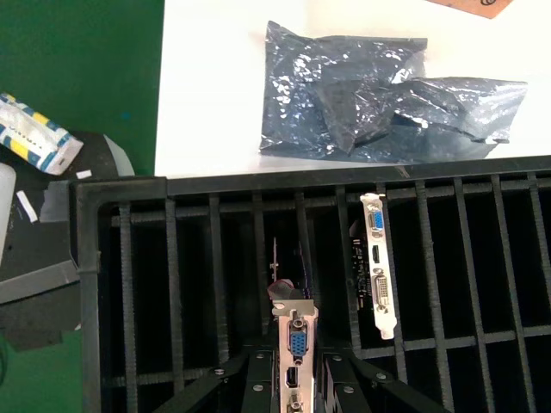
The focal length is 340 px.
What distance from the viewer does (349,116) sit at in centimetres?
35.3

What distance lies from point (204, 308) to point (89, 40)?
1.20 meters

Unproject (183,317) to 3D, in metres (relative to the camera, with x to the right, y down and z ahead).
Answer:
(-0.082, 0.095, 0.294)

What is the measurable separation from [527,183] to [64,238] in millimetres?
942

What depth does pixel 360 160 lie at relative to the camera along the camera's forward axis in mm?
453

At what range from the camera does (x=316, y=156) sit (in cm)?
44.7

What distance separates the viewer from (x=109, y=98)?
1.13m

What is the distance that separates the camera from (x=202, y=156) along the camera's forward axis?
0.43 m

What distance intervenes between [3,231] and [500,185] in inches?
40.62

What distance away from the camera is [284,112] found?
1.449ft

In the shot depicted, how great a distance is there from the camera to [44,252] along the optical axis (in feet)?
2.74

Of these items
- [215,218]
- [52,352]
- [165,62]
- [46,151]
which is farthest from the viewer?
[52,352]

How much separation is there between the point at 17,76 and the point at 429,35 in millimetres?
1265

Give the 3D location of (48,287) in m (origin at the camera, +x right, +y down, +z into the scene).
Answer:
(-0.564, 0.195, 0.823)

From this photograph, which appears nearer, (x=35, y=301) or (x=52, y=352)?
(x=35, y=301)

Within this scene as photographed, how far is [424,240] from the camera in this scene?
30.8 cm

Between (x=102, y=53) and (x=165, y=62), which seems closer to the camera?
(x=165, y=62)
